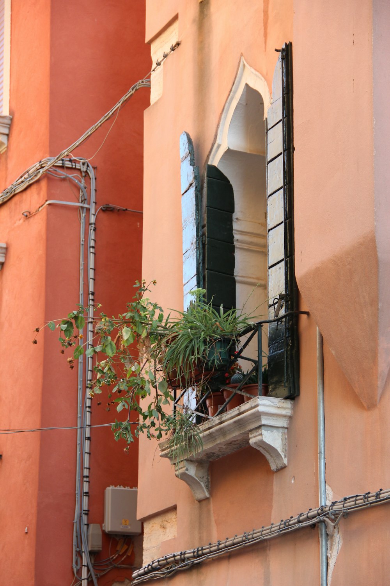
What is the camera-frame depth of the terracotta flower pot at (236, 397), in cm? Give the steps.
Edges: (229, 385), (239, 405)
Real size parallel to the image plane ≈ 13.9 cm
Apparent size = √((239 − 229)² + (405 − 385)²) = 22 px
Focal length ≈ 1590 px
Depth = focal length × real size ÷ apparent size = 1590 × 13.9 ÷ 22 = 1004.6 cm
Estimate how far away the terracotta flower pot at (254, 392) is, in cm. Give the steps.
Edges: (243, 394), (267, 389)
Real size parallel to the image plane ≈ 15.1 cm
Apparent size = √((267 − 243)² + (394 − 389)²) = 25 px
Depth = focal length × real size ÷ apparent size = 1590 × 15.1 ÷ 25 = 960.4 cm
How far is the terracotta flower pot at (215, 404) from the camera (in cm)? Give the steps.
Edges: (222, 392), (208, 411)
Real size parallel to the image plane ≈ 15.0 cm
Apparent size = √((222 − 208)² + (411 − 392)²) = 24 px
Depth = focal length × real size ÷ apparent size = 1590 × 15.0 ÷ 24 = 993.8 cm
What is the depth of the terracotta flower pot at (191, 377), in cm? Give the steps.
Edges: (166, 380), (213, 374)
Real size parallel to the image plane ≈ 29.6 cm
Apparent size = √((213 − 166)² + (380 − 374)²) = 47 px
Depth = focal length × real size ÷ apparent size = 1590 × 29.6 ÷ 47 = 1001.4 cm
